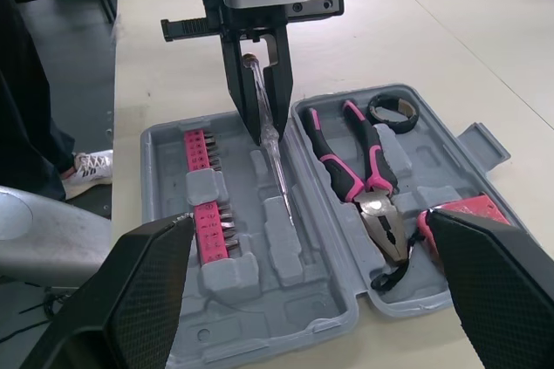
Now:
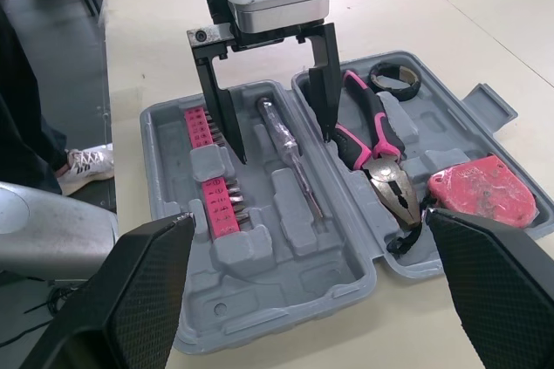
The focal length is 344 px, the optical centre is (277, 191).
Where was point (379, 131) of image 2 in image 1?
[373, 164]
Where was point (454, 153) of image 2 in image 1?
[446, 191]
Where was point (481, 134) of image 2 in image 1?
[473, 172]
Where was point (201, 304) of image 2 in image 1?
[184, 328]
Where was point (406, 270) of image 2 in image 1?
[389, 308]
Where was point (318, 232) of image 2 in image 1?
[305, 263]
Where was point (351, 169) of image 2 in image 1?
[342, 201]
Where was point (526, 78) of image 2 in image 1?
[523, 117]
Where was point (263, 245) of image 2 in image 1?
[250, 274]
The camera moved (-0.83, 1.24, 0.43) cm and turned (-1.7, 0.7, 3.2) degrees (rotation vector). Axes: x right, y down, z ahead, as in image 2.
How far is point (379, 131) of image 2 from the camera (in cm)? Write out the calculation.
Same point in image 1: (373, 164)
Lens distortion: small
Without the rotation = (373, 164) rotated by (1.7, -0.7, -3.2) degrees = (367, 149)
Disparity in y = 149 - 131 = 18 px
Pixels from centre = 149 - 191 = -42 px
Depth = (focal length * move down - pixels from centre * move ahead) / disparity = (344 * 1.24 - (-42) * 0.43) / 18 = (426.56 - (-18.06)) / 18 = 444.62 / 18 = 24.7 cm
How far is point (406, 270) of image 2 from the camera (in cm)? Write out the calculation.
Same point in image 1: (389, 308)
Lens distortion: small
Without the rotation = (389, 308) rotated by (1.7, -0.7, -3.2) degrees = (389, 290)
Disparity in y = 290 - 270 = 20 px
Pixels from centre = 290 - 191 = 99 px
Depth = (focal length * move down - pixels from centre * move ahead) / disparity = (344 * 1.24 - 99 * 0.43) / 20 = (426.56 - 42.57) / 20 = 383.99 / 20 = 19.2 cm
